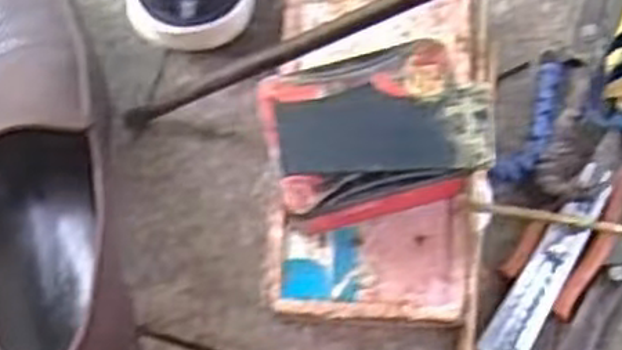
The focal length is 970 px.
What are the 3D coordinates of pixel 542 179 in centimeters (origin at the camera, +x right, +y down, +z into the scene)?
(14.6, 0.3, 60.6)

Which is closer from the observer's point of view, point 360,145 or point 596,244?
point 360,145

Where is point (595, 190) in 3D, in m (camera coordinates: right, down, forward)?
(0.181, 0.010, 0.613)

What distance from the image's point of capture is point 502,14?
26.00 inches

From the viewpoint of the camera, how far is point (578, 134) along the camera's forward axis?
0.617 metres

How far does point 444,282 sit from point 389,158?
96mm

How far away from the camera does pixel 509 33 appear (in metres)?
0.656

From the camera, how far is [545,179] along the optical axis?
0.606 meters

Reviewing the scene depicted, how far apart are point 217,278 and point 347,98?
162 mm

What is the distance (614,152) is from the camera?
2.016ft

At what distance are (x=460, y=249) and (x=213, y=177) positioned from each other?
0.170 m

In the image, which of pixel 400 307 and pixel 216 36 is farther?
pixel 216 36

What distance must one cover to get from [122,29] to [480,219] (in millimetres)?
271

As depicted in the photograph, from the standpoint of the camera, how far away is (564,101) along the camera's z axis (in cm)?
62.8

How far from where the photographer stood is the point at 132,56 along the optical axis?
66.0 cm

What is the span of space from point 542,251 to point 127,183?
26.7 cm

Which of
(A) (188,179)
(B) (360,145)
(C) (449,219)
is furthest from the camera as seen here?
(A) (188,179)

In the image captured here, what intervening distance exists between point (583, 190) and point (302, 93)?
0.666 ft

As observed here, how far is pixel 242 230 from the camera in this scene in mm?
631

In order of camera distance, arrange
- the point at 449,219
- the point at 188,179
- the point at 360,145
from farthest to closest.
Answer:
1. the point at 188,179
2. the point at 449,219
3. the point at 360,145

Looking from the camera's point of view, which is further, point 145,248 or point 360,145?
point 145,248

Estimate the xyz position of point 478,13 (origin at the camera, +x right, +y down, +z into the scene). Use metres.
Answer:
(0.107, -0.103, 0.614)

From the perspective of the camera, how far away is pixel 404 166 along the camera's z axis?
52.2cm
